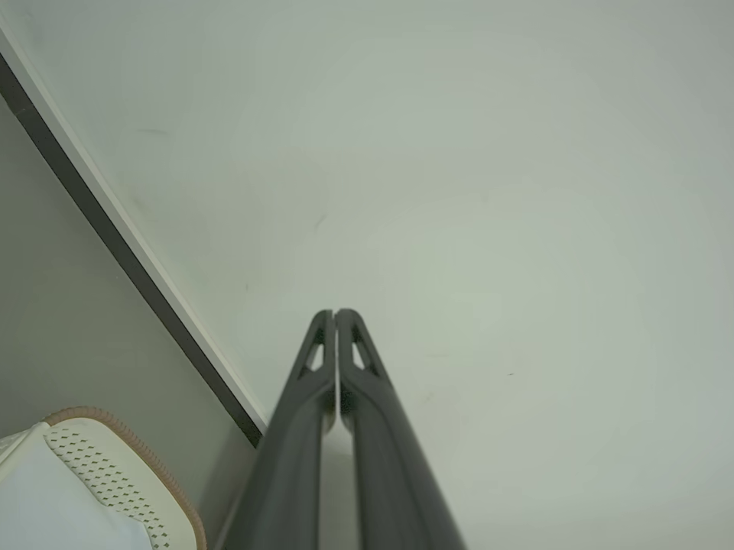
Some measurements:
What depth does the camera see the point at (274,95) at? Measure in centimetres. 50.0 centimetres
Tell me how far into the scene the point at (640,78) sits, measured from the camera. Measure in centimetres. 49.4 centimetres
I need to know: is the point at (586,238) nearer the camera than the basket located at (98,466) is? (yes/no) no
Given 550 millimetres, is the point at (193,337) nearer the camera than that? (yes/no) no
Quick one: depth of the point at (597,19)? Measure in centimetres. 46.5 centimetres
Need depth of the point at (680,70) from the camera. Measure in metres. 0.490 metres
